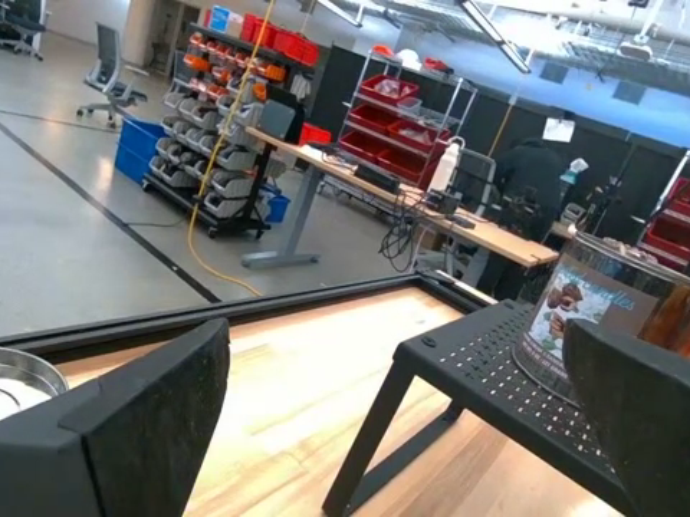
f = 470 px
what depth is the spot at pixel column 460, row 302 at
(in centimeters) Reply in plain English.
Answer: The camera sees the spot at pixel column 460, row 302 at a depth of 83.1 centimeters.
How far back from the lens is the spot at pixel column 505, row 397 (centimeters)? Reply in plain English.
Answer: From the viewpoint of this photo, the spot at pixel column 505, row 397 is 24.1 centimeters away.
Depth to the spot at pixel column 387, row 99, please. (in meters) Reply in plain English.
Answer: The range from the camera to the spot at pixel column 387, row 99 is 3.983 meters.
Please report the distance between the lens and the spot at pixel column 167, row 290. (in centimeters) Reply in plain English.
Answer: The camera is separated from the spot at pixel column 167, row 290 by 249.0 centimeters.
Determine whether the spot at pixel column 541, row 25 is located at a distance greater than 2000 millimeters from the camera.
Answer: Yes.
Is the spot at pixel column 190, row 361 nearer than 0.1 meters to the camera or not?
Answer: Yes.
